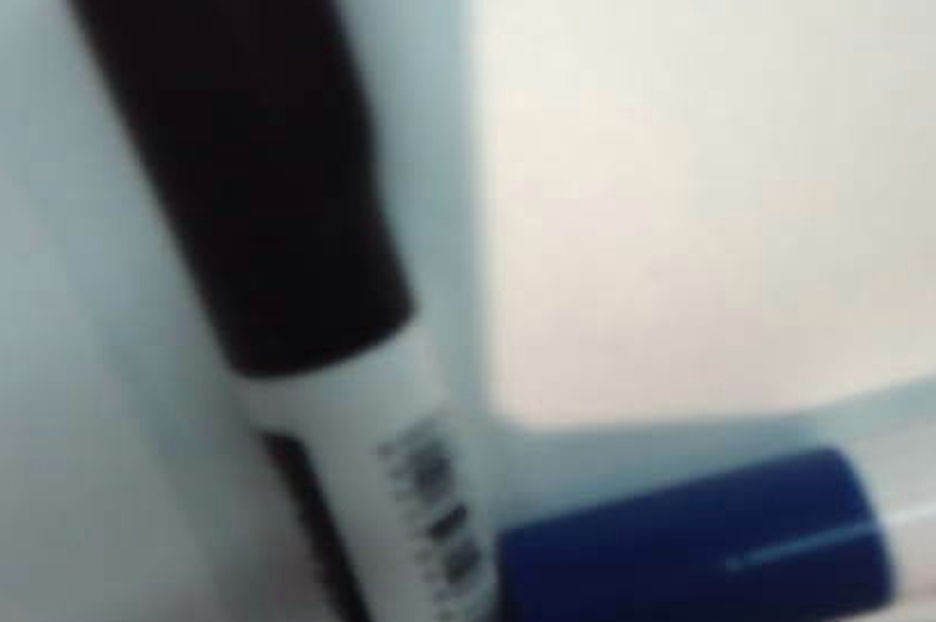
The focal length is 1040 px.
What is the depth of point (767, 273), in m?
0.093
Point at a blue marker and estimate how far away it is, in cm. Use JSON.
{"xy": [646, 586], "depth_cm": 8.5}
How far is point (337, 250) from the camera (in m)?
0.072
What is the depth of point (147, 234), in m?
0.085
